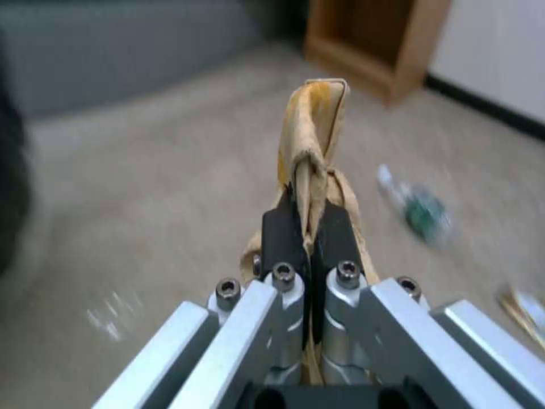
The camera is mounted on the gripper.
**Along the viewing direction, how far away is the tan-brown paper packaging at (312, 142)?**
The tan-brown paper packaging at (312, 142) sits about 117mm away.

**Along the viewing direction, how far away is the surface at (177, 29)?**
The surface at (177, 29) sits about 785mm away.

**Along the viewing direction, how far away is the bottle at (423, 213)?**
The bottle at (423, 213) sits about 524mm away.

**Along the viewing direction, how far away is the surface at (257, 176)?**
The surface at (257, 176) sits about 607mm away.

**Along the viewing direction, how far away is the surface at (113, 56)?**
The surface at (113, 56) sits about 675mm away.

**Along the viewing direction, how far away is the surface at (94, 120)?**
The surface at (94, 120) sits about 660mm away.

